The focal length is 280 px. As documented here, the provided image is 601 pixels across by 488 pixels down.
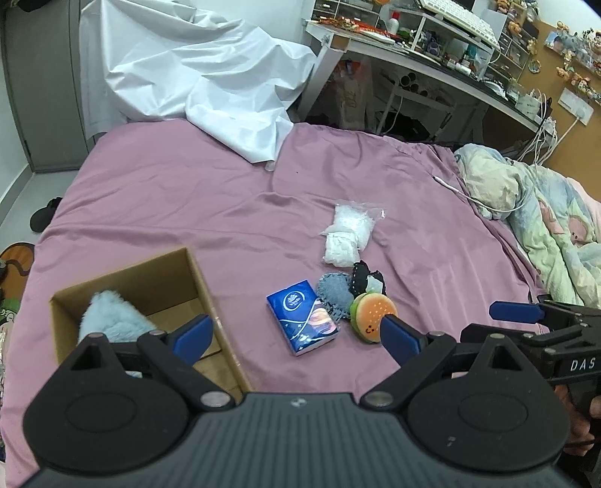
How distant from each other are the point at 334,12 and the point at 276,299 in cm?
88.8

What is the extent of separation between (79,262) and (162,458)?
390mm

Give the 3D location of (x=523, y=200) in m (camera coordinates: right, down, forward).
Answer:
(0.564, -0.125, 0.526)

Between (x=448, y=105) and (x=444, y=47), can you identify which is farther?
(x=448, y=105)

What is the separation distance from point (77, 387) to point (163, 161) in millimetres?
495

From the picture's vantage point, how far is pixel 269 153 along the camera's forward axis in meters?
0.485

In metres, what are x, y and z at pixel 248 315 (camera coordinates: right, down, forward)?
(-0.057, 0.075, 0.313)

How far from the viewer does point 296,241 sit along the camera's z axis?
0.393 metres

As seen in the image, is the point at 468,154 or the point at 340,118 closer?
the point at 468,154

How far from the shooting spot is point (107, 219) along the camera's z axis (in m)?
0.359

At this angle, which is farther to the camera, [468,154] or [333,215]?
[468,154]

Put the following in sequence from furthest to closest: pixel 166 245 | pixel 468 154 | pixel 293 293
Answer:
pixel 468 154, pixel 166 245, pixel 293 293

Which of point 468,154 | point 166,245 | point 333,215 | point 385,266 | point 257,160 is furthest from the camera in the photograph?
point 468,154

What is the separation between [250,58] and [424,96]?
0.690 m

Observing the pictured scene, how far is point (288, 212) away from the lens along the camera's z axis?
1.405ft

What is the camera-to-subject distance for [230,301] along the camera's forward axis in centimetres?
32.1

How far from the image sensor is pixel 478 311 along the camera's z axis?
37.2 cm

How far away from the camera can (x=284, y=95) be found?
0.662 meters

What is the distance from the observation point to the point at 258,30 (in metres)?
0.731

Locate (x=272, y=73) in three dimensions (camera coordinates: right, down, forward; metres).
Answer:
(-0.067, -0.467, 0.633)

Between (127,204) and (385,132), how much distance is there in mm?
948

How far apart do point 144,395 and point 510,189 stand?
0.725 m

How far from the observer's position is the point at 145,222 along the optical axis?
37.0cm
